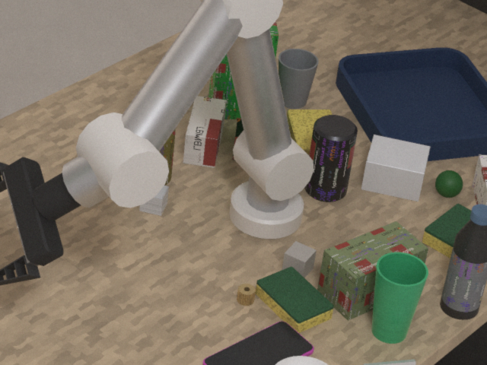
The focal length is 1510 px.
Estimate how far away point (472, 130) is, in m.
2.491
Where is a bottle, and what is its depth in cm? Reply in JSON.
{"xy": [467, 268], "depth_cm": 206.0}
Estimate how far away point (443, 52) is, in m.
2.623
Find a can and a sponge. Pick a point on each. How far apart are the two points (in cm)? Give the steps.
Can: at (331, 157), depth: about 224.6 cm
Sponge: at (294, 299), depth: about 207.5 cm
Gap across the image: about 20.8 cm
Depth gap = 224.6 - 207.5 = 17.1 cm
Distance = sqrt(gap across the image^2 + depth gap^2) = sqrt(20.8^2 + 17.1^2) = 26.9 cm
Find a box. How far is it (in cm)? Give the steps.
Location: (395, 168)
Edge pixels: (366, 161), (424, 174)
Size in the image = sqrt((424 - 366)^2 + (174 - 161)^2) = 59 px
Physical size: about 9.0 cm
Distance from the camera = focal length * physical size / size in the image = 1510 * 9.0 / 59 = 230.3 cm
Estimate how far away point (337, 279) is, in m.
2.079
